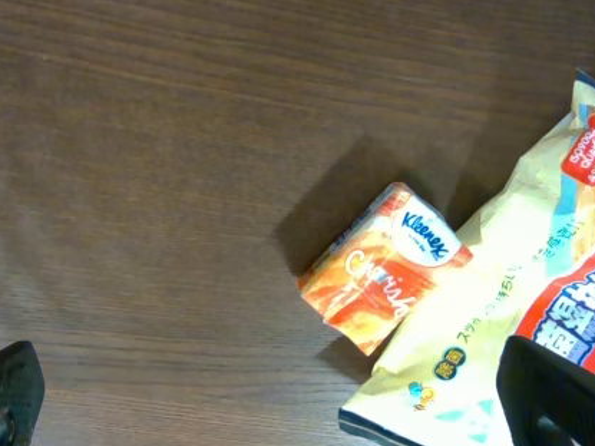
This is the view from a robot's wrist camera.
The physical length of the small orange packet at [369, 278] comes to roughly 3.0 in.
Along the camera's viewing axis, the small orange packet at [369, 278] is 8.9 in out.
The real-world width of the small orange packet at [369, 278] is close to 1.9 in.
